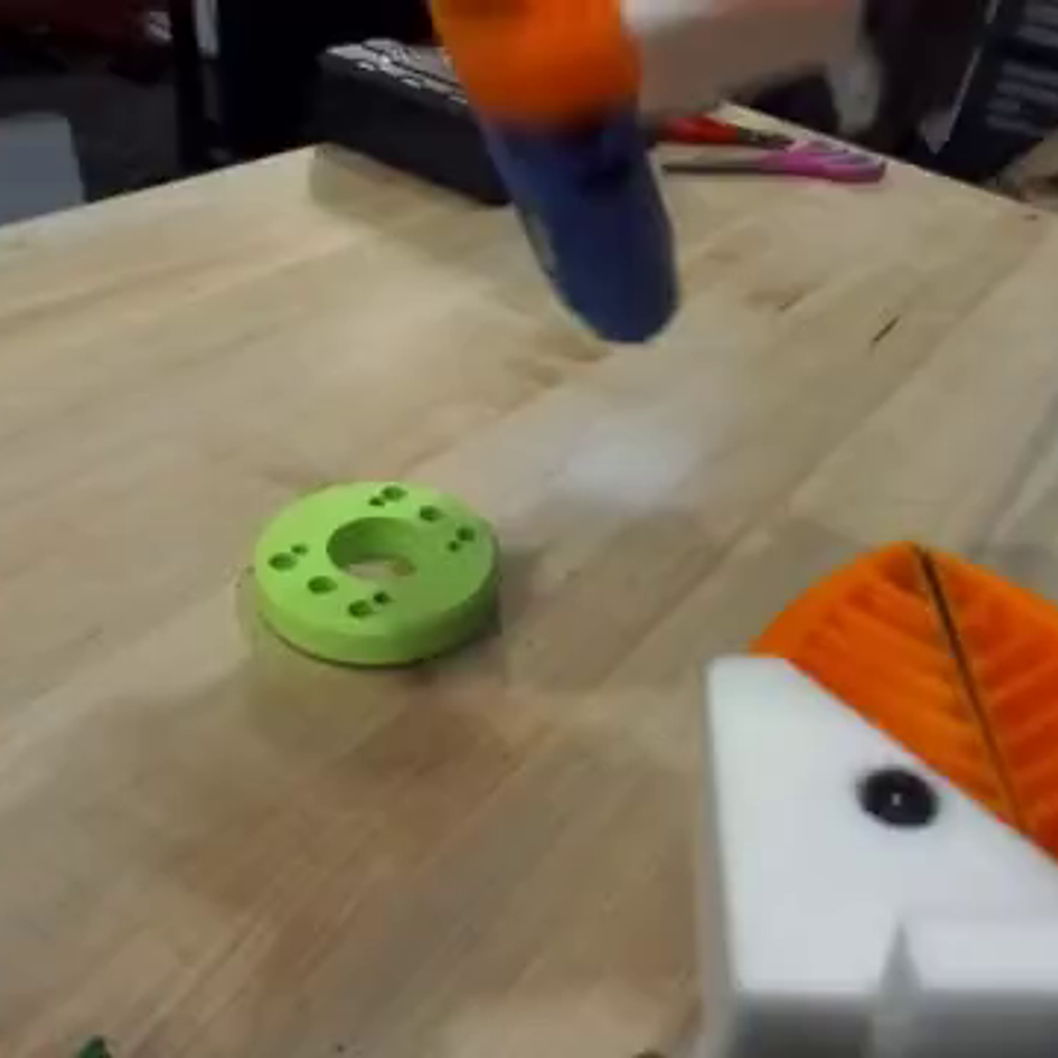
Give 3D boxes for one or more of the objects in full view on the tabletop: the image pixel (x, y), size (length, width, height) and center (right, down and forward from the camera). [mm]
1. green plastic ring: [377, 571]; [84, 80, 21]; [-55, 20, 408] mm

